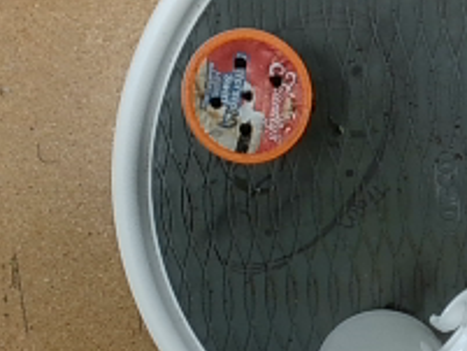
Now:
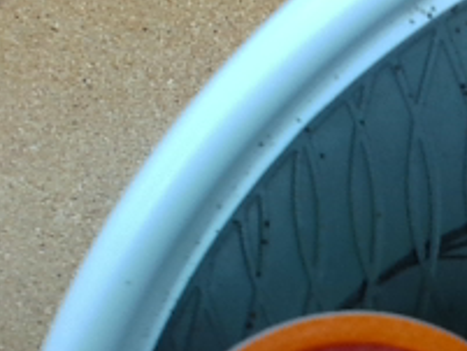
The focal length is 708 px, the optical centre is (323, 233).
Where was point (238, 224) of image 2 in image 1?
[206, 14]
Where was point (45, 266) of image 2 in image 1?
[81, 72]
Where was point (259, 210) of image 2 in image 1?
[214, 8]
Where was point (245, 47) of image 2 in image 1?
out of view
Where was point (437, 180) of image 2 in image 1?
out of view
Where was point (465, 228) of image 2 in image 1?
[298, 17]
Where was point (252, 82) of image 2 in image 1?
out of view
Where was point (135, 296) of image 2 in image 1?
[167, 41]
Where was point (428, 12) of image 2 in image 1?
out of view
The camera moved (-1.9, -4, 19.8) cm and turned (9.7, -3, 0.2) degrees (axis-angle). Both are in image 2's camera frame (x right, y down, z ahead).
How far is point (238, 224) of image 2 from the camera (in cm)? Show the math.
Match in image 1: (206, 14)
Lens distortion: small
With the camera's turn undone = (206, 14) rotated by (-9.7, 3, -0.2) degrees = (247, 141)
Shift in y = 141 - 224 = -83 px
Pixels from centre = 141 - 233 = -92 px
Depth = (focal length × move down - pixels from centre × move ahead) / shift = (708 × (-4) - (-92) × 19.8) / (-83) = (-2832 - (-1821.6)) / (-83) = -1010.4 / (-83) = 12.2 cm
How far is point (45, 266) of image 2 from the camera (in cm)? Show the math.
Match in image 1: (81, 72)
Lens distortion: small
With the camera's turn undone = (81, 72) rotated by (-9.7, 3, -0.2) degrees = (127, 197)
Shift in x = 127 - 45 = 82 px
Pixels from centre = 127 - 323 = -196 px
Depth = (focal length × move right - pixels from centre × move ahead) / shift = (708 × (-1.9) - (-196) × 19.8) / 82 = (-1345.2 - (-3880.8)) / 82 = 2535.6 / 82 = 30.9 cm
